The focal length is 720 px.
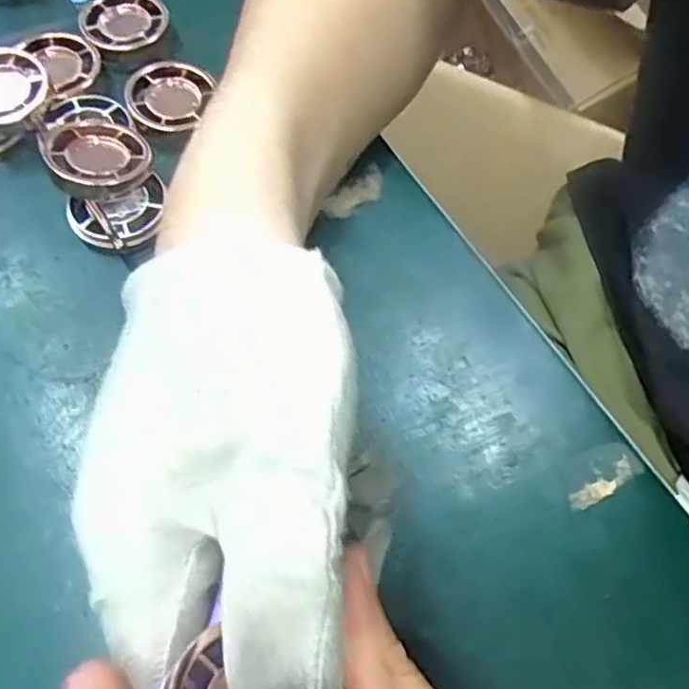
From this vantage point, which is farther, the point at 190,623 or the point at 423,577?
the point at 423,577

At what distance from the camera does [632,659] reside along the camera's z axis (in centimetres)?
22.2

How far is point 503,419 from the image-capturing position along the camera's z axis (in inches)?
10.08

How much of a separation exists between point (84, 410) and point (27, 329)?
0.041 meters

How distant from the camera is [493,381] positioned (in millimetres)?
264

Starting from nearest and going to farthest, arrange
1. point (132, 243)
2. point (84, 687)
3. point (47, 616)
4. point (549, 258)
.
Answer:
point (84, 687)
point (47, 616)
point (132, 243)
point (549, 258)

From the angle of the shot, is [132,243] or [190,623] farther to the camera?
[132,243]

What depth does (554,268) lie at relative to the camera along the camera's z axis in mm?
419

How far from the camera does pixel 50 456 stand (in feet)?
0.797

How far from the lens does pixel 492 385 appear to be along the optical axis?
0.263m

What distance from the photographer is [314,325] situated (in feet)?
0.582

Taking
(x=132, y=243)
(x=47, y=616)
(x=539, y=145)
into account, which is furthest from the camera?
(x=539, y=145)

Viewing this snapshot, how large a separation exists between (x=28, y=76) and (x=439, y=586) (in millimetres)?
256

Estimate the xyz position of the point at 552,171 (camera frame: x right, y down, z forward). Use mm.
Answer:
(256, -213, 885)

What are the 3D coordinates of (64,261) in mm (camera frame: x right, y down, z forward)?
(-108, -32, 277)

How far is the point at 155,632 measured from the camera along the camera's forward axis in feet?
0.511

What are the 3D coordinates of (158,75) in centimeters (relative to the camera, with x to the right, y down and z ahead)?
(-8.0, -11.5, 30.9)

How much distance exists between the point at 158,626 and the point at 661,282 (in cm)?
29.4

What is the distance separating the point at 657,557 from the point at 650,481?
0.084 feet

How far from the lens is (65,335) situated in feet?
0.863

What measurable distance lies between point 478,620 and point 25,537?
147mm

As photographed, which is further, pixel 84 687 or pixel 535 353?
pixel 535 353

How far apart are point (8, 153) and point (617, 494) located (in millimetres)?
269
